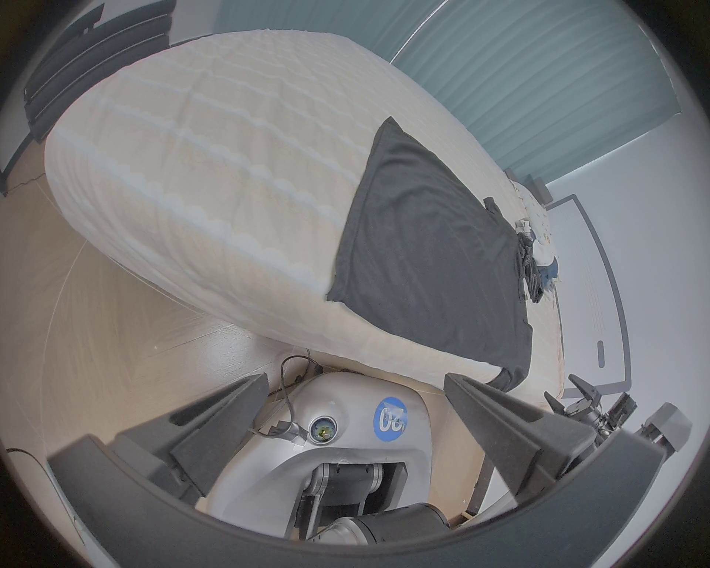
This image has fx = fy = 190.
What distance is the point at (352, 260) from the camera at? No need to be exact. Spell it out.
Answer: Twenty centimetres
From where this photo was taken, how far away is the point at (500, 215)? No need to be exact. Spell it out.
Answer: Fifty-one centimetres
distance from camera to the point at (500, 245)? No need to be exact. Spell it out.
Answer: Forty-six centimetres
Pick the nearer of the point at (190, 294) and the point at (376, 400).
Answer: The point at (190, 294)
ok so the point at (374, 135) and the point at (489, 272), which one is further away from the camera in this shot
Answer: The point at (489, 272)
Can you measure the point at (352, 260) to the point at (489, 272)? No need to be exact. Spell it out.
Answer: Thirty-four centimetres
